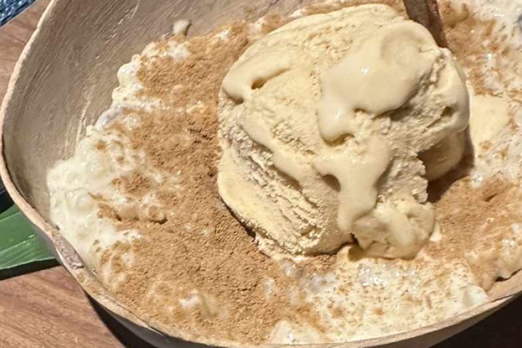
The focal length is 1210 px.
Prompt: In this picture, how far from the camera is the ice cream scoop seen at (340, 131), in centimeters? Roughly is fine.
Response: 27 cm

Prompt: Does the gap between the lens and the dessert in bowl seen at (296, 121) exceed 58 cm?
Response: no

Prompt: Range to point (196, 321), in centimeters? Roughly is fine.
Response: 25 cm

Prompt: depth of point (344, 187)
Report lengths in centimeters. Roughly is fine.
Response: 27 cm

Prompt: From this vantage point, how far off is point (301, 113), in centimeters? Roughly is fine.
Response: 27 cm

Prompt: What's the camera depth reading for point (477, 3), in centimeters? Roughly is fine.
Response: 31 cm

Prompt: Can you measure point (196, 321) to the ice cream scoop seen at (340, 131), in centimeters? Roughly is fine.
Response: 5 cm

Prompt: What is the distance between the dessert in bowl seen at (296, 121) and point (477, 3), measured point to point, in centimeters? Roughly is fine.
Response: 7 cm

